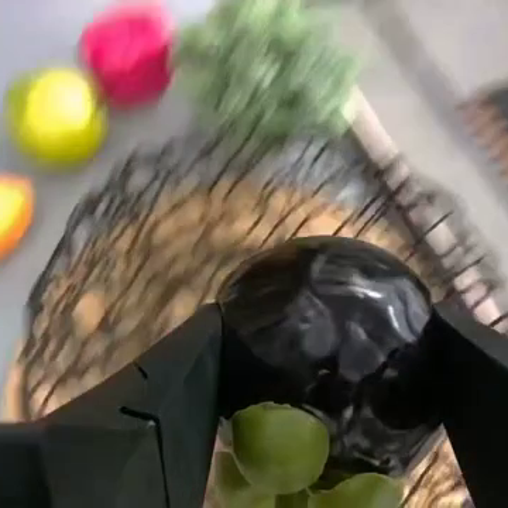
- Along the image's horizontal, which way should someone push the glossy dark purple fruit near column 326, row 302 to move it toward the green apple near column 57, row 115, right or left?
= left
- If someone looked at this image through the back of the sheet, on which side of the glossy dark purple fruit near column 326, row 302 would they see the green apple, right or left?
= right
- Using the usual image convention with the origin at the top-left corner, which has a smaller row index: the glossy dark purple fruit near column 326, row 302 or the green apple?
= the green apple
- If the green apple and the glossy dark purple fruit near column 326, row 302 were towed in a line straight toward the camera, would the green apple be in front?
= no
